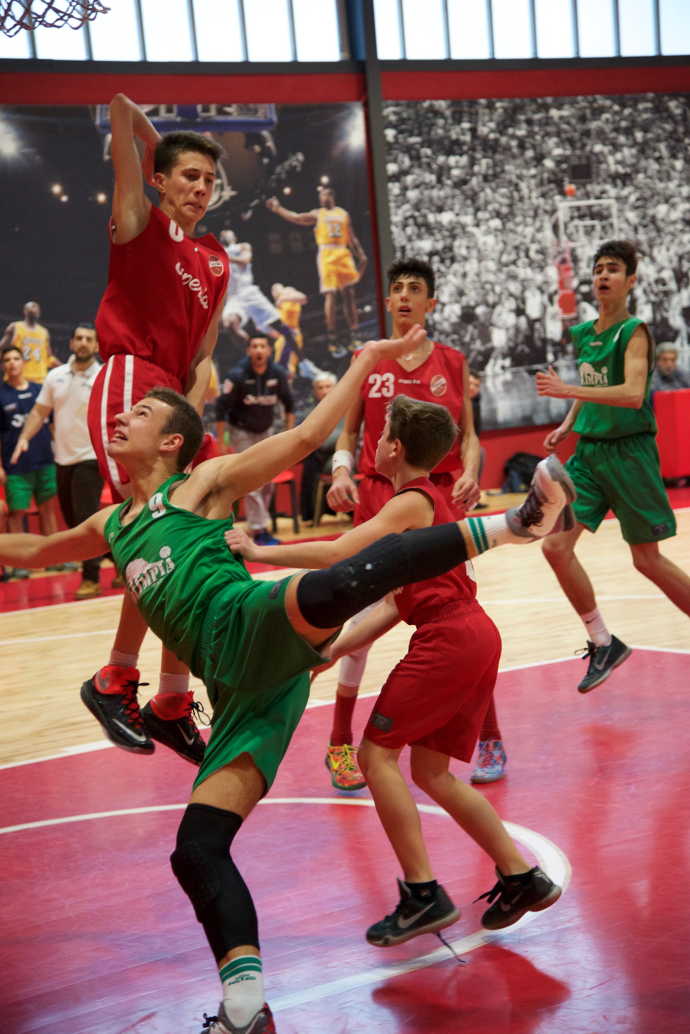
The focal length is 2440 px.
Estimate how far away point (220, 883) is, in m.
6.008
